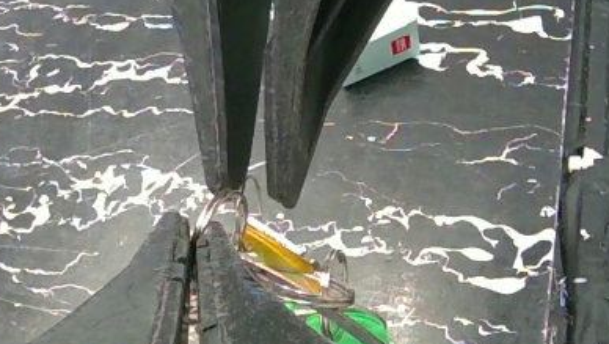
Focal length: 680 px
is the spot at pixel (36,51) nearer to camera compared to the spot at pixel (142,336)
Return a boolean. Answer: false
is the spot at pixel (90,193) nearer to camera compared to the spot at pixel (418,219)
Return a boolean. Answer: false
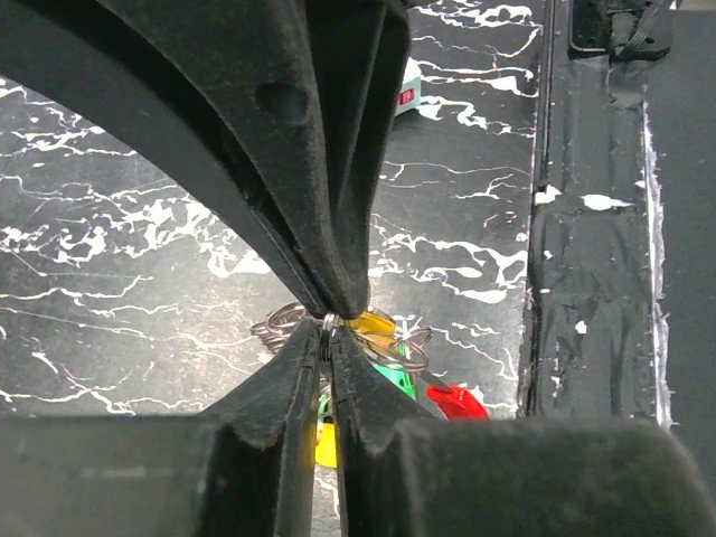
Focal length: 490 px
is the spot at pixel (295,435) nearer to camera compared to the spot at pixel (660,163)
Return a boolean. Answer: true
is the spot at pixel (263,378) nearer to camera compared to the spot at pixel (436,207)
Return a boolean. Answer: true
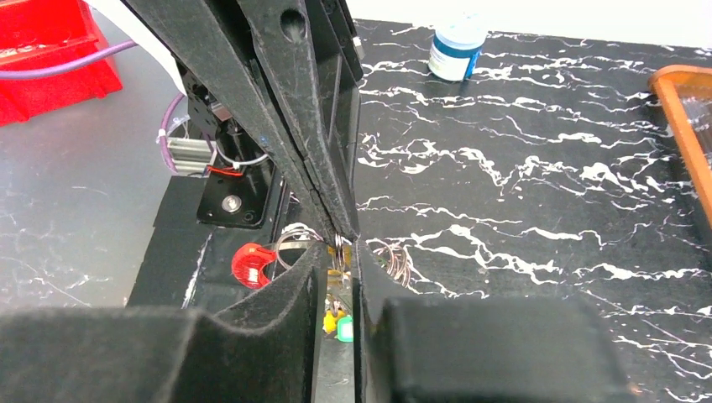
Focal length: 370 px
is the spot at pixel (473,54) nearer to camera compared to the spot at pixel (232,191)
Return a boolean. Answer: false
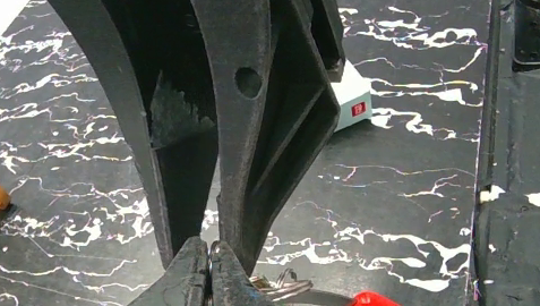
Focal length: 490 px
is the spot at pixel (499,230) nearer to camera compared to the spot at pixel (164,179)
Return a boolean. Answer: false
